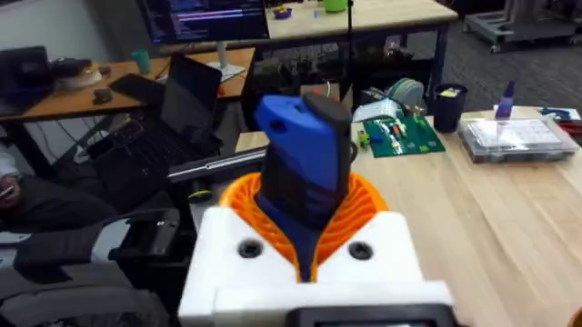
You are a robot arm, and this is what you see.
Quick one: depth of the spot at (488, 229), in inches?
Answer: 22.7 inches
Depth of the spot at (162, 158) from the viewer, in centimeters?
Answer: 85.9 centimeters
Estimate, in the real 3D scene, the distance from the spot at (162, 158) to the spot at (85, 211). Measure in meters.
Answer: 0.797 meters
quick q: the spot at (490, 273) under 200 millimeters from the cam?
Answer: no
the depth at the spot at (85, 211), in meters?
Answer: 1.404 meters
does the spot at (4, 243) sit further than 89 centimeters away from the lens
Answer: no
